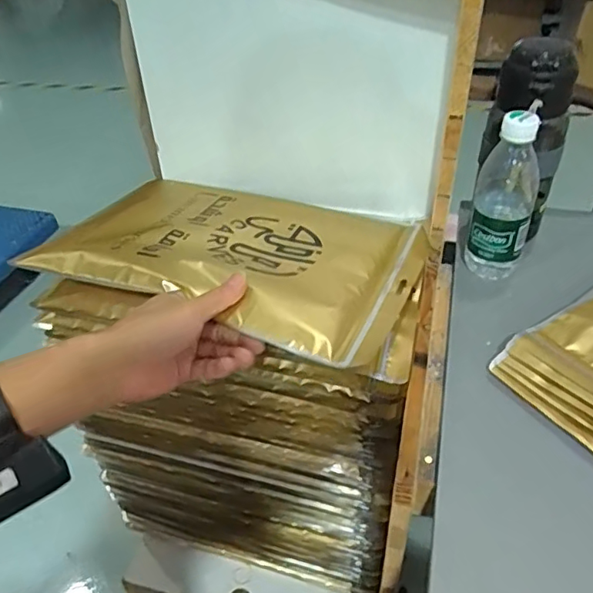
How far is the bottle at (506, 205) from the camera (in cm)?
57.3
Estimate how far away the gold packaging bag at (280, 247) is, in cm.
55.7
